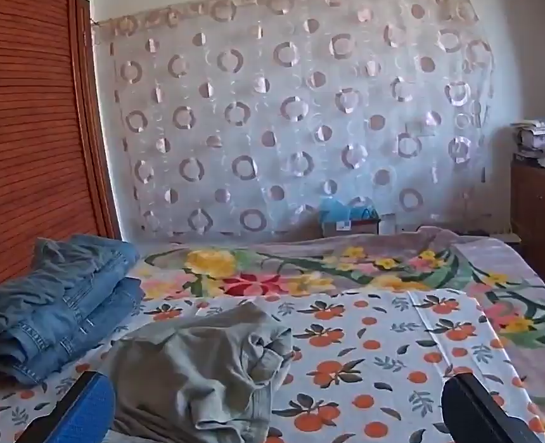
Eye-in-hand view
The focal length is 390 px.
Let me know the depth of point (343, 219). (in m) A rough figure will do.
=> roughly 2.1 m
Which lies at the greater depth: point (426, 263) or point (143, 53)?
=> point (143, 53)
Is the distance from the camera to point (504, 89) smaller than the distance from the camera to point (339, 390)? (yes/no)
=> no
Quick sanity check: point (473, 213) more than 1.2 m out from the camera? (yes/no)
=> yes
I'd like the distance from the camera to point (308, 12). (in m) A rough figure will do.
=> roughly 2.0 m
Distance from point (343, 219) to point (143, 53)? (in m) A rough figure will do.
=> roughly 1.5 m
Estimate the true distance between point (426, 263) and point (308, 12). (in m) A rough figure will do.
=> roughly 1.5 m
